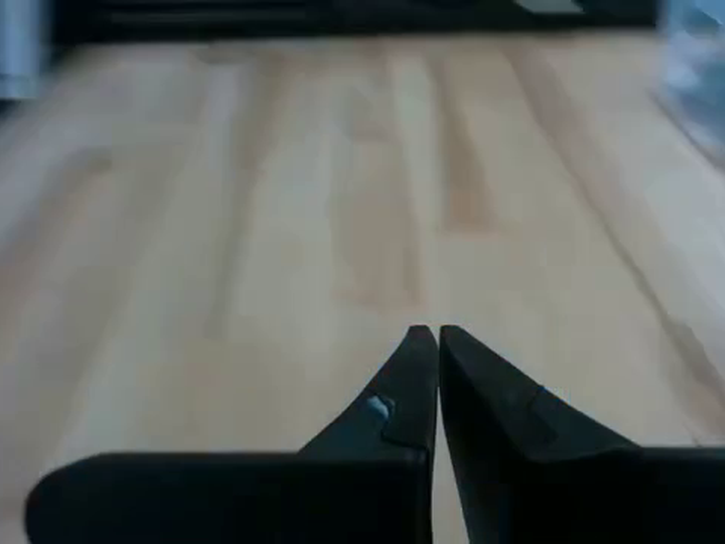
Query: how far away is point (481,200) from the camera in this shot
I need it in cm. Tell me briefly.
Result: The camera depth at point (481,200) is 27 centimeters.
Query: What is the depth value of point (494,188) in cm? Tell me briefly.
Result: The distance from the camera to point (494,188) is 28 centimeters.
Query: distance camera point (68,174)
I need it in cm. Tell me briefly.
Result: Point (68,174) sits 31 centimeters from the camera.
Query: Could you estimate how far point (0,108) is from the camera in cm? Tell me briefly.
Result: Point (0,108) appears at a camera distance of 37 centimeters.
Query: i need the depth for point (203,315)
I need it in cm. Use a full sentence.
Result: From where the picture was taken, point (203,315) is about 22 centimeters away.
